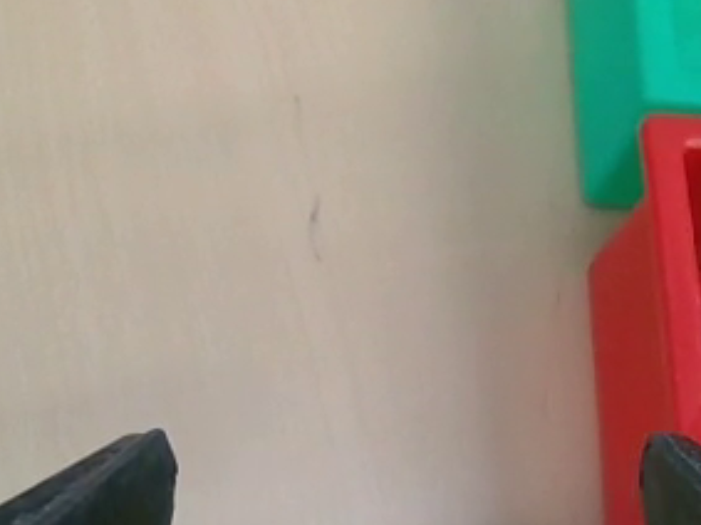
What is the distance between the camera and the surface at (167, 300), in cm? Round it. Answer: 29cm
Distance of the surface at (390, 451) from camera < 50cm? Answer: yes
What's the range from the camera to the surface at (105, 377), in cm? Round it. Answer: 28cm
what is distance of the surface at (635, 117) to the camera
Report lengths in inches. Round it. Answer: 10in
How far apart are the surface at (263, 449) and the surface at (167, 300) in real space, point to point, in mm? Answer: 53mm
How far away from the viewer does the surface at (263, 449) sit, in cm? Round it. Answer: 28cm
